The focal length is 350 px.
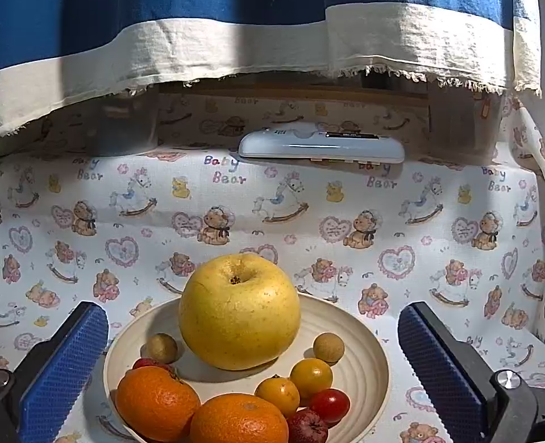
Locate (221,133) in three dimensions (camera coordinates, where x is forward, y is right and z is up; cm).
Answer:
(37.4, -5.6, 9.7)

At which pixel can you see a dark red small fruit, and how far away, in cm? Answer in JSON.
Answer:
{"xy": [307, 431], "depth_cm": 16.7}

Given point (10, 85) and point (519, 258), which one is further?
point (519, 258)

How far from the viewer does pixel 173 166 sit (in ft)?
0.955

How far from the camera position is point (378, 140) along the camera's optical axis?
275 mm

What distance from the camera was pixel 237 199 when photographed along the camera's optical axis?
0.297 m

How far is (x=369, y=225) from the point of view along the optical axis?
0.308 metres

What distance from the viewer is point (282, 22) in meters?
0.294

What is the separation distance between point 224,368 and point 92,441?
0.344 feet

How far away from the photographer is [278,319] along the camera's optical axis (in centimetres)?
21.9

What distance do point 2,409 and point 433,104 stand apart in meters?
0.387

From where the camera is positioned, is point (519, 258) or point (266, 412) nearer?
point (266, 412)

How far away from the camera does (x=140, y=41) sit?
20.6cm

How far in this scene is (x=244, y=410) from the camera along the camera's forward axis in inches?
6.28

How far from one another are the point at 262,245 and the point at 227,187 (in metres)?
0.062

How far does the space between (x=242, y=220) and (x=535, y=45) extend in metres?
0.295

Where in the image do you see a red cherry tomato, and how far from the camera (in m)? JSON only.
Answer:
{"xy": [331, 405], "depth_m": 0.187}

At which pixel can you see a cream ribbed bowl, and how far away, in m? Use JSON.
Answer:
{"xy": [367, 374], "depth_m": 0.228}

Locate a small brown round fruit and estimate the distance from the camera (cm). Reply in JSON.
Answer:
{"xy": [161, 348], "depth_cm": 23.5}

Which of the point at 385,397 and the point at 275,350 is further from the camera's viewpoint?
the point at 275,350

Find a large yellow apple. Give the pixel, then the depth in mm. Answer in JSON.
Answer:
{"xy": [238, 311], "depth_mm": 212}

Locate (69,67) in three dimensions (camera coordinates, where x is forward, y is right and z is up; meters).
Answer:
(0.232, -0.168, 0.126)
